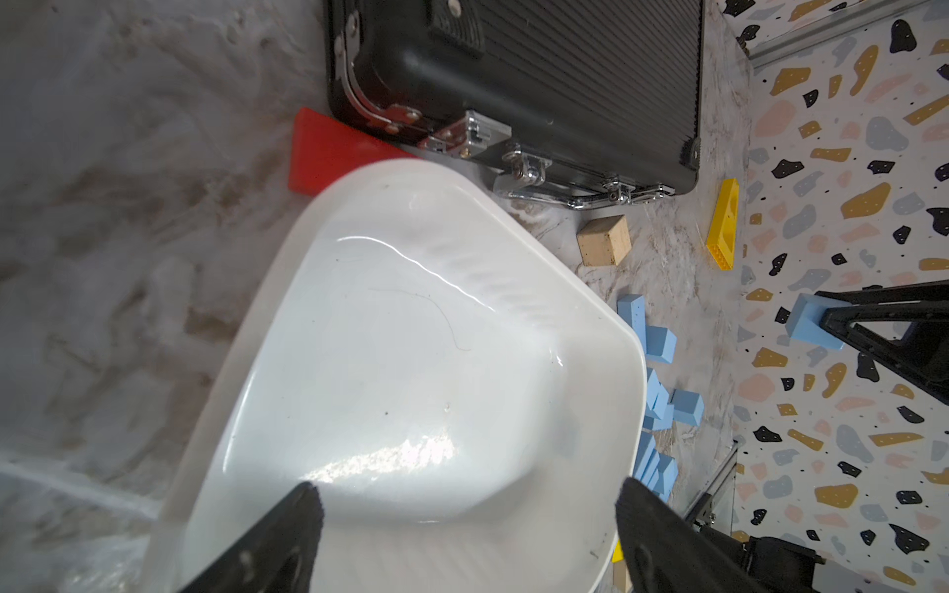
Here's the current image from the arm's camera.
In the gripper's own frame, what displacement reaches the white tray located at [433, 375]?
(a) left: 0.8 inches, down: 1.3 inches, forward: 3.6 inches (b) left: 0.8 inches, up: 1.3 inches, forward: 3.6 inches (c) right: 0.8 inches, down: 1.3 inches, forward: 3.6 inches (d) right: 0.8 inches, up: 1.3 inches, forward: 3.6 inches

a

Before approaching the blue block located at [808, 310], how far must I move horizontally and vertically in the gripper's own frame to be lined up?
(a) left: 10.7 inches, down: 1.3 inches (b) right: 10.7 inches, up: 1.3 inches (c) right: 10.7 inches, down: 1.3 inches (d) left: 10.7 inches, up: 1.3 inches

c

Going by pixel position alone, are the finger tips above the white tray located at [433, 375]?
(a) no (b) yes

a

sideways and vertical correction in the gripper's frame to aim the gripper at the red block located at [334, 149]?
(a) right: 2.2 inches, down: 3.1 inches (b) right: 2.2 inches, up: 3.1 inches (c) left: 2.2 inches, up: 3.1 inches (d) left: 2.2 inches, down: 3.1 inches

c

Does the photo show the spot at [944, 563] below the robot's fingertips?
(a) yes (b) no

a

